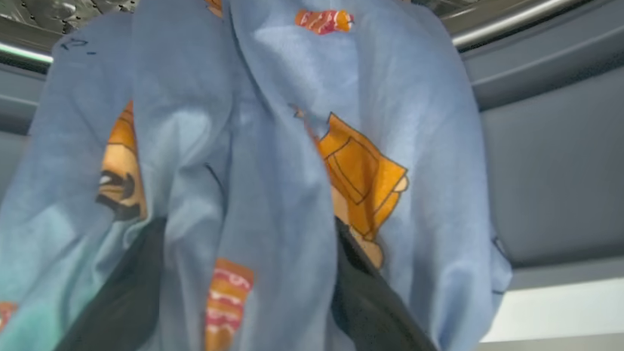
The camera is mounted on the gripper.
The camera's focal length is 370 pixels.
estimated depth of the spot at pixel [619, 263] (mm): 99
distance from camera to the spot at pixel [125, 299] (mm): 69
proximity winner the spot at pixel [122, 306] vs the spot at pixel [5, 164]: spot at pixel [122, 306]
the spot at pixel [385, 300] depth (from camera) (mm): 76
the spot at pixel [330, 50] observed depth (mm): 112
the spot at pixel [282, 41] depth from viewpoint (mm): 109
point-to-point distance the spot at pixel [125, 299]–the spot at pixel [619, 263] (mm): 114
